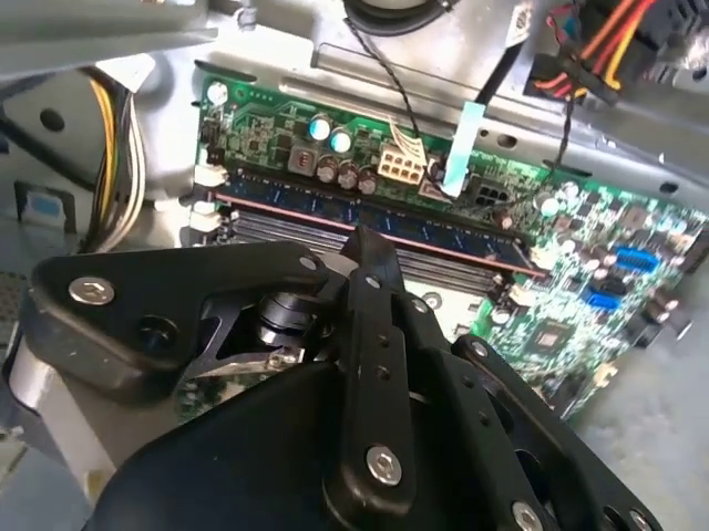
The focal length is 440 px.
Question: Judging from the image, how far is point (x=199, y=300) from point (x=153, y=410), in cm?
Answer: 2.1 cm

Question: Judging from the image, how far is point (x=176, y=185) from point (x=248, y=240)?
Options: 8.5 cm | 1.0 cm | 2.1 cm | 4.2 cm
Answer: 4.2 cm

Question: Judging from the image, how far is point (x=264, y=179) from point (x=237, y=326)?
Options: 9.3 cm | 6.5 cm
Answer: 9.3 cm

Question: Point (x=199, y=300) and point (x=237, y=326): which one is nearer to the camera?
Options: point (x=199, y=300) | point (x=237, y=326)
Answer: point (x=199, y=300)

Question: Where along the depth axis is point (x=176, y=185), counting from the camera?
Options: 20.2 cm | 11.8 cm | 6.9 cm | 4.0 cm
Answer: 20.2 cm

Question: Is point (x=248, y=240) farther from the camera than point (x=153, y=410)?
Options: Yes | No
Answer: Yes

